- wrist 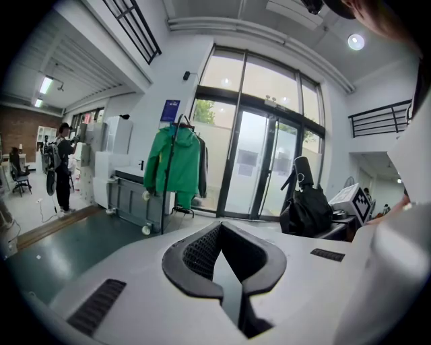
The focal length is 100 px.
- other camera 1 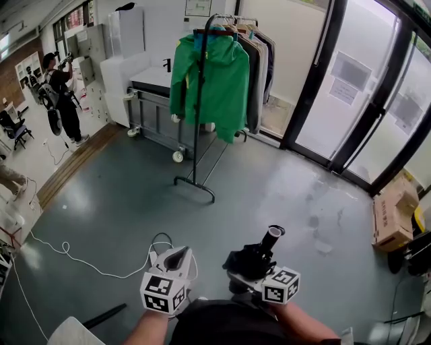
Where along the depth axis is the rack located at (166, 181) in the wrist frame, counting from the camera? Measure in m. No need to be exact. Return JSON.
{"value_m": 0.8}
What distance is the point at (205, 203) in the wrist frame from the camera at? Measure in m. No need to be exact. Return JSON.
{"value_m": 2.2}
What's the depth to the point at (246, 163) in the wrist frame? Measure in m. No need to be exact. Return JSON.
{"value_m": 2.1}
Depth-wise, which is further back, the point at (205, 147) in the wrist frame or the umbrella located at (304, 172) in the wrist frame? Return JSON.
{"value": "point at (205, 147) in the wrist frame"}
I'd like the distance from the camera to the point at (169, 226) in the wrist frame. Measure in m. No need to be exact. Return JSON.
{"value_m": 1.5}
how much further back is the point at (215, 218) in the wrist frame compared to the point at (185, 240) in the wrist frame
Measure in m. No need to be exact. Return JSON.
{"value_m": 2.0}
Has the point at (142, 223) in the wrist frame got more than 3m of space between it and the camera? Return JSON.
{"value": false}
